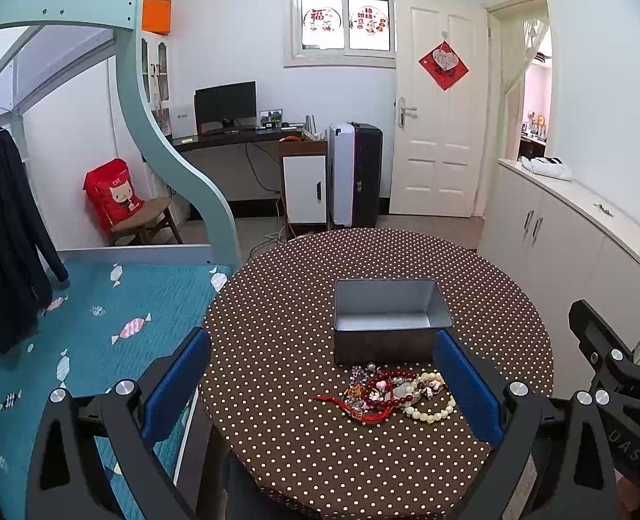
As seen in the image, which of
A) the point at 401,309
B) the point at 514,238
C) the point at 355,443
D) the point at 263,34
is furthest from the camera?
the point at 263,34

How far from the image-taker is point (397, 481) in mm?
195

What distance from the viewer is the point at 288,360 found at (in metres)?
0.334

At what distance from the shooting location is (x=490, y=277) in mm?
460

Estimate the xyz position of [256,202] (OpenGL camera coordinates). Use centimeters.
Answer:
(-56.0, 51.2, -237.4)

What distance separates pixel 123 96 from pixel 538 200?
1628 millimetres

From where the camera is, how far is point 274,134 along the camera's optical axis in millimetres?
1590

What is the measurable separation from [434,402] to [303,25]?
251.6cm

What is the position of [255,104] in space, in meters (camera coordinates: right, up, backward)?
(-0.502, 1.192, -1.840)

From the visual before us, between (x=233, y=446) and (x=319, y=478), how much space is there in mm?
96

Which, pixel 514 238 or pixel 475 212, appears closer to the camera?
pixel 514 238

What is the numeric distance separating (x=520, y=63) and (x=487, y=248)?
1.641 metres

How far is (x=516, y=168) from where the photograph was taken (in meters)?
1.011

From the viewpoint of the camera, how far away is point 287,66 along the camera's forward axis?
175.8cm

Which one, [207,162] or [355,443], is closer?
[355,443]

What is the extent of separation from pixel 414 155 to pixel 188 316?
2029 mm

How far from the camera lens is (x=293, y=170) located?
164.0 cm

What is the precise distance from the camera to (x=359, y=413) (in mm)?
261

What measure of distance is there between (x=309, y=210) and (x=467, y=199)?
1.503 m

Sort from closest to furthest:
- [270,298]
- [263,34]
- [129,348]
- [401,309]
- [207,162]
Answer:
[401,309]
[270,298]
[129,348]
[263,34]
[207,162]

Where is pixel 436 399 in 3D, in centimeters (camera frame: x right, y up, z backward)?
(13.5, -16.3, -27.3)

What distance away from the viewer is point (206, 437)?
581mm

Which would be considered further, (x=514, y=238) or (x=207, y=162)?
(x=207, y=162)
